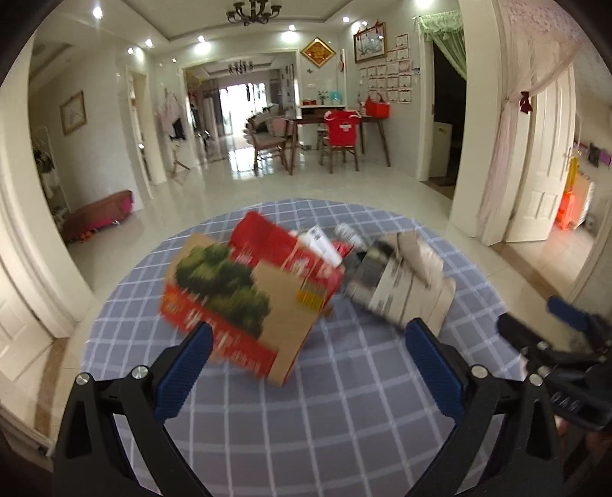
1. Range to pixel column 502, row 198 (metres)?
1.209 metres
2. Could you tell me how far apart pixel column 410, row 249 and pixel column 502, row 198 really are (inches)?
64.2 inches
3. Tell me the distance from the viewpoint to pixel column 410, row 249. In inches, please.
10.0 inches
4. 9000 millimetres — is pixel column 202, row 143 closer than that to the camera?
yep
